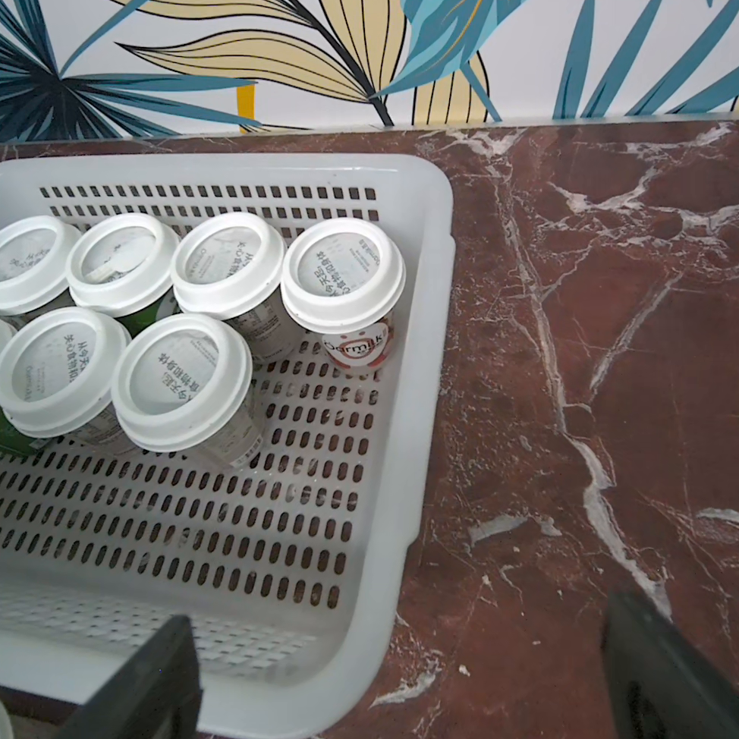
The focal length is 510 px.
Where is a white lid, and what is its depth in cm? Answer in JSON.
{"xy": [56, 361], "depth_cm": 29.2}
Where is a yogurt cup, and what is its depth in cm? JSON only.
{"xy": [228, 253], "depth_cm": 31.6}
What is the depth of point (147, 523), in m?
0.310
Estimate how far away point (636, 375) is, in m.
0.323
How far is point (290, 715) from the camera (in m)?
0.162
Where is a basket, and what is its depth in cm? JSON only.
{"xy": [21, 567], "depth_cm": 30.1}
